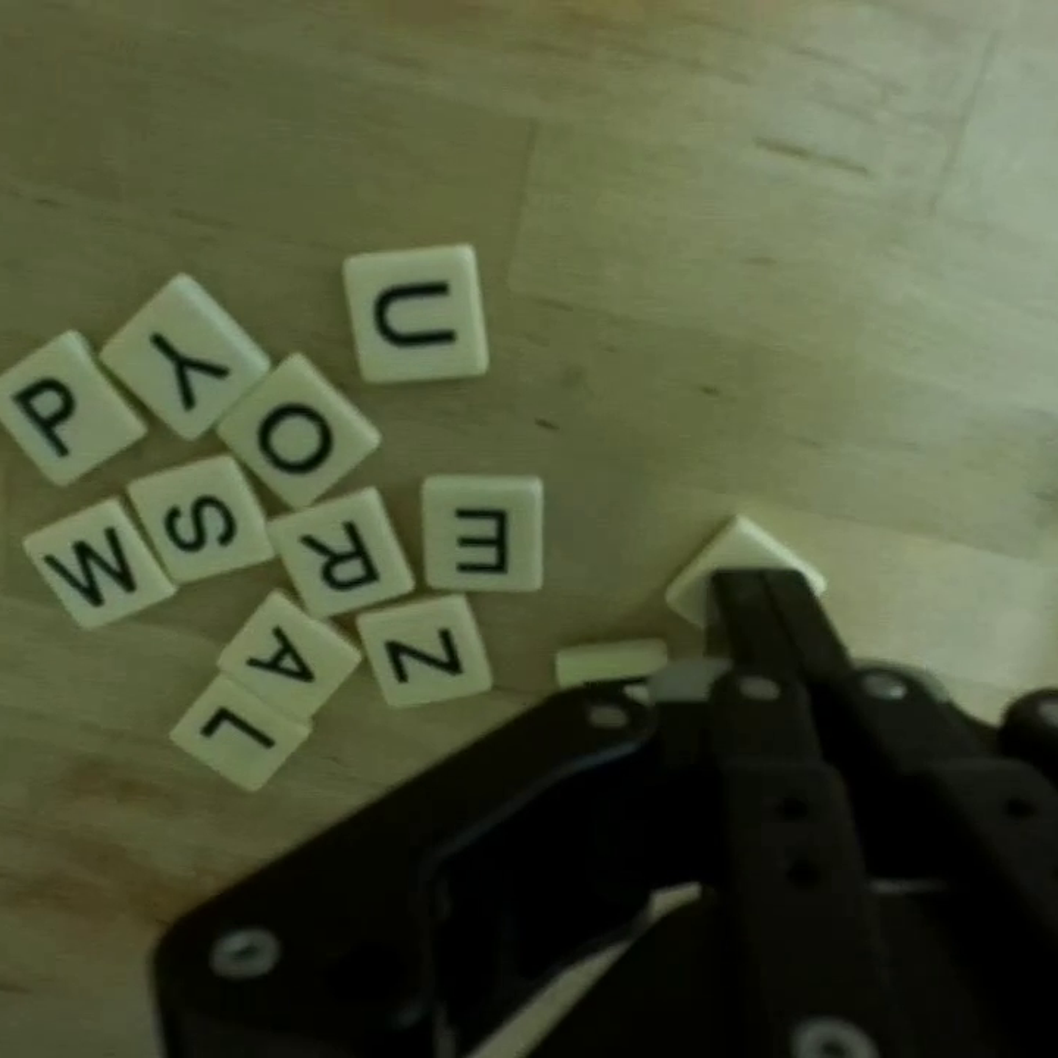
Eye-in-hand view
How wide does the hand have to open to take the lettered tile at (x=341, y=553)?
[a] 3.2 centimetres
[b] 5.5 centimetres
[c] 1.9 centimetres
[c]
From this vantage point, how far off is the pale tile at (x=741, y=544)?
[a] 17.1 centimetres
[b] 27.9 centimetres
[a]
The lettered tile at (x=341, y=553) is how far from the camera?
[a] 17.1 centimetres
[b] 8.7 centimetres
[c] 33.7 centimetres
[a]
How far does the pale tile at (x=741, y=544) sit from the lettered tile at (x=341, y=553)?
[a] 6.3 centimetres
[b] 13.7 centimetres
[a]
